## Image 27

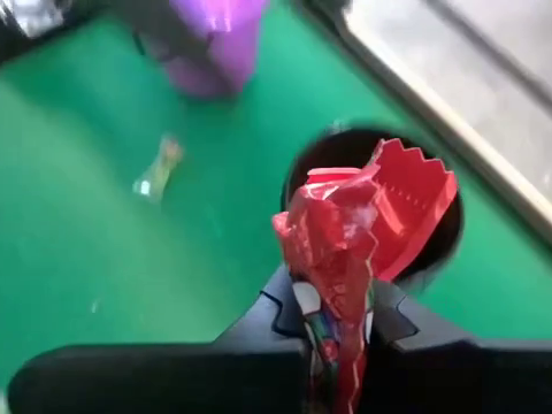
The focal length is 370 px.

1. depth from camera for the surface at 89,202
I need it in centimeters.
roughly 43.1 cm
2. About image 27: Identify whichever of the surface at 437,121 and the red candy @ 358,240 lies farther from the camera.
the surface at 437,121
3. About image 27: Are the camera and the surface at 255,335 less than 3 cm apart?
no
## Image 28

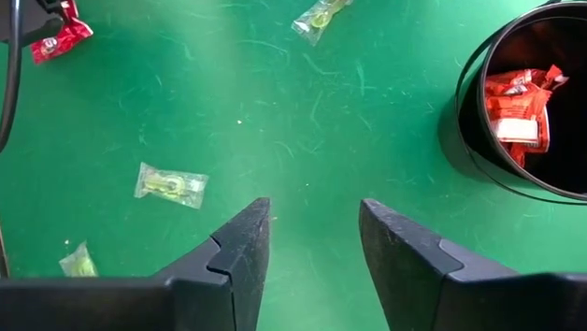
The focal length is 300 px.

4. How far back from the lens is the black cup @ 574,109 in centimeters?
roughly 28.4 cm
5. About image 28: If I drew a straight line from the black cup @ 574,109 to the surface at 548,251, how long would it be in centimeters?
roughly 14.4 cm
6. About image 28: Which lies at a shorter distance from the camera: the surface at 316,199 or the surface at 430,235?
the surface at 430,235
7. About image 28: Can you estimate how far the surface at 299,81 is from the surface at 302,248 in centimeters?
roughly 18.5 cm
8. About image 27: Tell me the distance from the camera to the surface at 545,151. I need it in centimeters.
roughly 136.6 cm
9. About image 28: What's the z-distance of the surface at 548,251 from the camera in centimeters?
roughly 31.3 cm
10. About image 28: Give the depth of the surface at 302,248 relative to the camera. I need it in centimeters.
roughly 32.5 cm
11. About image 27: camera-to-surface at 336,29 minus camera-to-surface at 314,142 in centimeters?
roughly 18.3 cm
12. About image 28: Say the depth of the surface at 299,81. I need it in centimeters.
roughly 34.6 cm
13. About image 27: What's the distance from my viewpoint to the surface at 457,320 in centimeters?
roughly 37.6 cm
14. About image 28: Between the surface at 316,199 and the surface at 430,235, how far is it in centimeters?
roughly 25.5 cm
